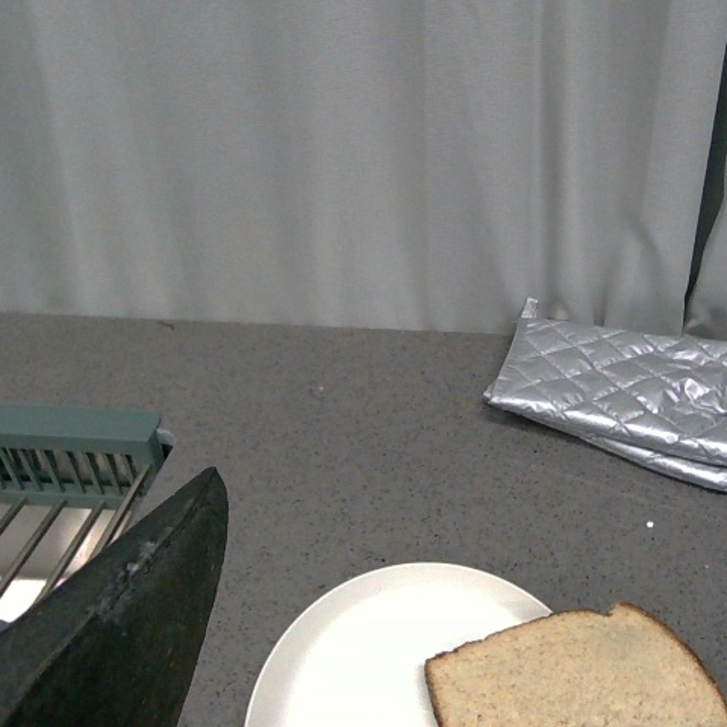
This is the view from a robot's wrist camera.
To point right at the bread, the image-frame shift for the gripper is down.
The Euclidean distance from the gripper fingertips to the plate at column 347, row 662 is 11.4 inches.
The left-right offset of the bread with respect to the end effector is 2.9 inches right.
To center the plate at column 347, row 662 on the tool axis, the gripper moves 1.9 inches left and 9.8 inches down.
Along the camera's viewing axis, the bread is 12.6 inches out.
